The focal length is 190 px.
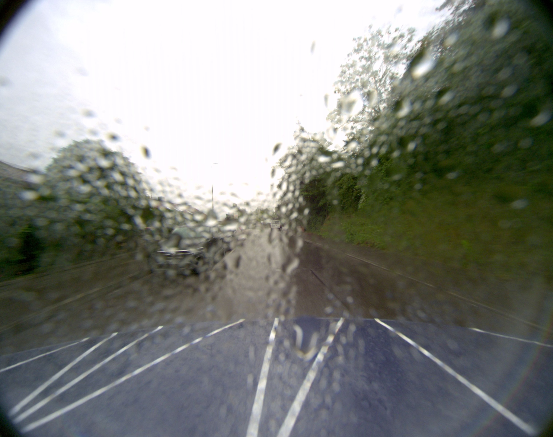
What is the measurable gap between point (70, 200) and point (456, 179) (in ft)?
39.5

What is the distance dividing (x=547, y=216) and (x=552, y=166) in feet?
3.58

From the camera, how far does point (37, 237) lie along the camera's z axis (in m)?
4.42

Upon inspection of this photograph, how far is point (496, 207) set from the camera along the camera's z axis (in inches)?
189

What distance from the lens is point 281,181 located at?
23549mm

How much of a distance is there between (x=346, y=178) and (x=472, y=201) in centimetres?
803

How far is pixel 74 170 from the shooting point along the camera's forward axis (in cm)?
623

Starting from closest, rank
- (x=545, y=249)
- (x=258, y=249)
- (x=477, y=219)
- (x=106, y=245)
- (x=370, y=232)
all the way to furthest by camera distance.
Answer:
(x=545, y=249), (x=477, y=219), (x=106, y=245), (x=370, y=232), (x=258, y=249)

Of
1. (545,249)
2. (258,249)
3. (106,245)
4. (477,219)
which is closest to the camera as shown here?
(545,249)

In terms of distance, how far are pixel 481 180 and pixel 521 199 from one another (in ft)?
4.11

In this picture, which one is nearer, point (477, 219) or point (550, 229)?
point (550, 229)

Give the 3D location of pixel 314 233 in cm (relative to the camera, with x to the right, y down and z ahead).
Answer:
(385, 138, 2033)

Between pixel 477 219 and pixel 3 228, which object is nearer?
pixel 3 228

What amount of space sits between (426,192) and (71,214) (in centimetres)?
1132

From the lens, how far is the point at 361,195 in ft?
37.7

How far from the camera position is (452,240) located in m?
5.50

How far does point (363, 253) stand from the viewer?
8328mm

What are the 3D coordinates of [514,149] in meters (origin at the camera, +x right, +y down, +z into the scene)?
(5.05, -1.51, 4.14)

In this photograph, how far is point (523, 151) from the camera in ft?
13.5

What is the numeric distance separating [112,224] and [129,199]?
1.08 metres

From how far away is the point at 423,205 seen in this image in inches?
277

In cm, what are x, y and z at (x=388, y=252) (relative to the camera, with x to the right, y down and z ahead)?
(450, 130, 789)
